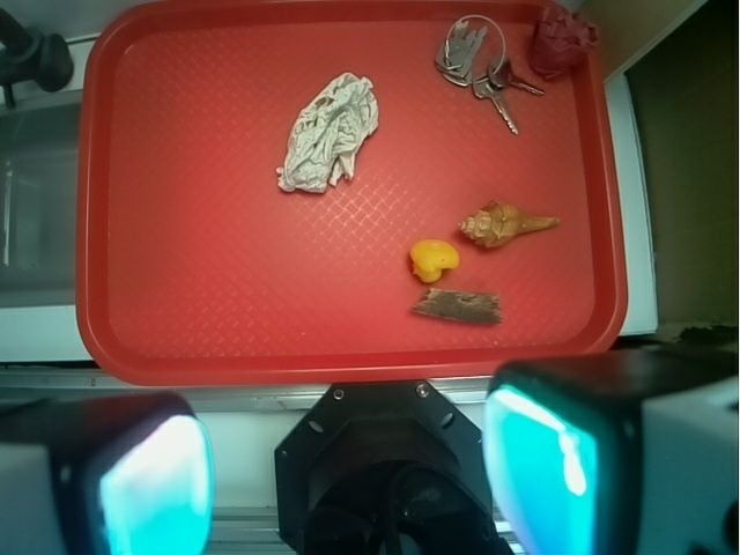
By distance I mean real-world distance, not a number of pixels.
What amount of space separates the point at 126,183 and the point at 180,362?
14.5 cm

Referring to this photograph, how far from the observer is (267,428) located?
0.916 ft

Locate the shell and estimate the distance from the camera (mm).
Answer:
(505, 224), 264 mm

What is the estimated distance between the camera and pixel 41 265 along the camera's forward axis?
0.934 ft

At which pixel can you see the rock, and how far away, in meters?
(459,305), 0.273 meters

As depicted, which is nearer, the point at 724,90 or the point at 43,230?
the point at 724,90

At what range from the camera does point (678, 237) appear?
277 mm

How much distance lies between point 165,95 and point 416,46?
205mm

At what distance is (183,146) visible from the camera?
0.29m

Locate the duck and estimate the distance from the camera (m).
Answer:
[434, 260], 0.264 m

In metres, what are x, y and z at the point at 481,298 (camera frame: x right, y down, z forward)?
(0.094, 0.011, 0.274)

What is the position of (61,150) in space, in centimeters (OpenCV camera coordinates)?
(-23.4, -10.7, 29.0)

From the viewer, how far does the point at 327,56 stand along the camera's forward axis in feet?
0.98

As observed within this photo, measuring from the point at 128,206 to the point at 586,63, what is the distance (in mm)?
379

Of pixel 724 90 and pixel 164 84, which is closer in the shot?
pixel 724 90

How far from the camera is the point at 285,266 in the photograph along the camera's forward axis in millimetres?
286

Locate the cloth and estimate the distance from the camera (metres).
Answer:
(330, 133), 0.266 metres

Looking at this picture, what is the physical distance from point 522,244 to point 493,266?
29 mm

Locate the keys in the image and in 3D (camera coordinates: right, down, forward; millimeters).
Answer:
(479, 64), at (104, -178, 300)

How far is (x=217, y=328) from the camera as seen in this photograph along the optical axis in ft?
0.92

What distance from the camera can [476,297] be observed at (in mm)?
275
